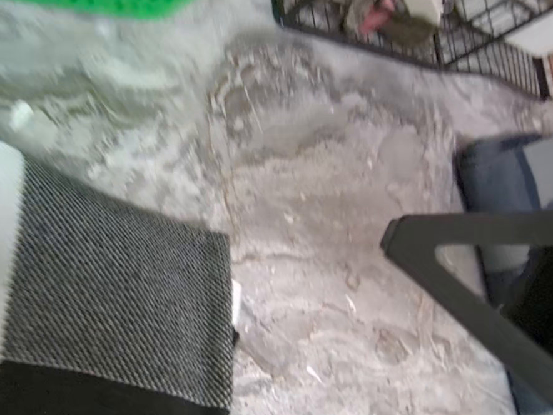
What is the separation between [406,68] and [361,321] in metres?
0.20

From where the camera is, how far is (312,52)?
11.79 inches

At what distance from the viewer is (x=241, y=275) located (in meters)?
0.22

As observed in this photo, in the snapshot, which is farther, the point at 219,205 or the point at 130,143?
the point at 219,205

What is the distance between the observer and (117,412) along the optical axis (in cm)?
14.4

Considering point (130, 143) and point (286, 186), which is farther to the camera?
point (286, 186)

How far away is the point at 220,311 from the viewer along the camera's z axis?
7.57 inches

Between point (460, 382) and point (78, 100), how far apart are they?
0.32 meters

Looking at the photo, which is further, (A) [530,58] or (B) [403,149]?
(A) [530,58]

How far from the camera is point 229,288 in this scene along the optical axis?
0.662 ft

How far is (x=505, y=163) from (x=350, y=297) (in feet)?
0.66

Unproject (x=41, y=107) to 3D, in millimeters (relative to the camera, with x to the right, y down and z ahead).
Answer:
(-99, -40, 165)

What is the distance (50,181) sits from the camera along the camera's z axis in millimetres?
160

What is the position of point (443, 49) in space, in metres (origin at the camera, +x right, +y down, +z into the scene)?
(0.126, -0.116, 0.407)

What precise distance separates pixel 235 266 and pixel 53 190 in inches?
3.88

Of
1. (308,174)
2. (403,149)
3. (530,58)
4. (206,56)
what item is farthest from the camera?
(530,58)

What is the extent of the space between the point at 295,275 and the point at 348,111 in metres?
0.12

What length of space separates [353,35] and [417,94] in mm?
82

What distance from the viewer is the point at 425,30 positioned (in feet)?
1.17

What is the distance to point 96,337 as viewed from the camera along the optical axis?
0.15 metres

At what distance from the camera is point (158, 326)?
6.61 inches

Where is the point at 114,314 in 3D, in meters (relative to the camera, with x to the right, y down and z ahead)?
(-0.066, 0.041, 0.160)

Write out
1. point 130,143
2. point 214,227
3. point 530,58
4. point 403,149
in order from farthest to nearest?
point 530,58 → point 403,149 → point 214,227 → point 130,143
